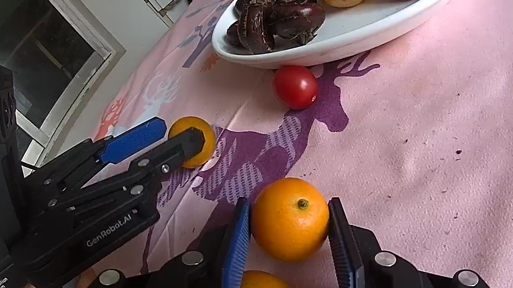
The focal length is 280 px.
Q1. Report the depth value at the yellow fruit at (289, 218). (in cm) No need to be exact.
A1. Approx. 10 cm

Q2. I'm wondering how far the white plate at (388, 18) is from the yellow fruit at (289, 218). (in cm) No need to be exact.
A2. Approx. 12 cm

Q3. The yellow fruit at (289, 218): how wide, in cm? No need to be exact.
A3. Approx. 3 cm

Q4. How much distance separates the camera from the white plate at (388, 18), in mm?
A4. Approx. 141 mm

